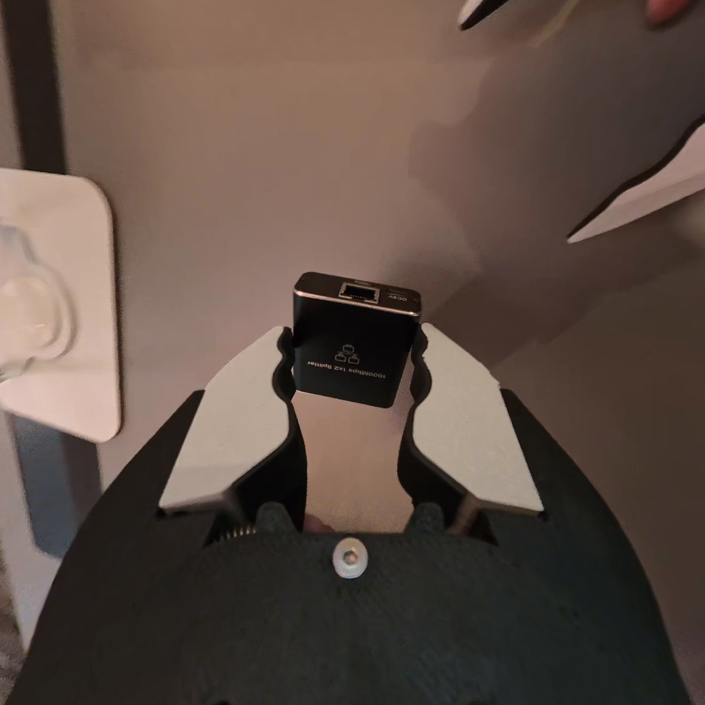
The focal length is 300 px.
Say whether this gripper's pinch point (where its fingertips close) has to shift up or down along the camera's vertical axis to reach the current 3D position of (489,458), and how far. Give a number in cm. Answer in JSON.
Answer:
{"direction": "down", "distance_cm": 3.6}

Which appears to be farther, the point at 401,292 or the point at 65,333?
the point at 65,333

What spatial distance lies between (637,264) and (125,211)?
1.108 feet

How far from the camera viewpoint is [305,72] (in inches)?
6.91

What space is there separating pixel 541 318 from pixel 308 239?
15.3 centimetres

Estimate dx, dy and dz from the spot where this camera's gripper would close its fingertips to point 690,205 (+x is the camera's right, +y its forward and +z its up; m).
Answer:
(0.167, 0.004, 0.062)

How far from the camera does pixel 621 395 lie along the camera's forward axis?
0.172 m

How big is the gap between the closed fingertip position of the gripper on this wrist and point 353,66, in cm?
15.5

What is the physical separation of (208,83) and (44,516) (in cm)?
46.9

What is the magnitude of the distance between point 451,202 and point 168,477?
18.5 cm

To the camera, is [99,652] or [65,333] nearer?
[99,652]

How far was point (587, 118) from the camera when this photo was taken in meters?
0.149

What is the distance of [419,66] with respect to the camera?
0.529ft

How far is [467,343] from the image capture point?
0.187 meters

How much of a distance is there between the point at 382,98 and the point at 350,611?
8.76 inches

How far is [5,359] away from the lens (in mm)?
287

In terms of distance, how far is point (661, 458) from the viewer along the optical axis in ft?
0.569

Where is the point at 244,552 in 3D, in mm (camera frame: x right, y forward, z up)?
(-18, 49, -33)

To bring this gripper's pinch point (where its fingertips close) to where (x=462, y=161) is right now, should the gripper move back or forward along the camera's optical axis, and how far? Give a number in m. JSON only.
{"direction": "forward", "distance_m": 0.023}

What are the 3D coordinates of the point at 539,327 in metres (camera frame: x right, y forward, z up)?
(0.111, 0.175, 0.015)

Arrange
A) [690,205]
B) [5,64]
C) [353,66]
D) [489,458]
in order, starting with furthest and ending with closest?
1. [5,64]
2. [353,66]
3. [690,205]
4. [489,458]

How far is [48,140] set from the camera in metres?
0.229

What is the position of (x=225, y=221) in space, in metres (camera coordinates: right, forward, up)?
(-0.090, 0.209, 0.092)

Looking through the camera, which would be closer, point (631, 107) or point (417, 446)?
point (417, 446)

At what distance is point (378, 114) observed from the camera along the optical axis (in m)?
0.171

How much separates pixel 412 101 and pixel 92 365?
32.2cm

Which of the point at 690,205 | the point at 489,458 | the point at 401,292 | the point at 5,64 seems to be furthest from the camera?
the point at 5,64
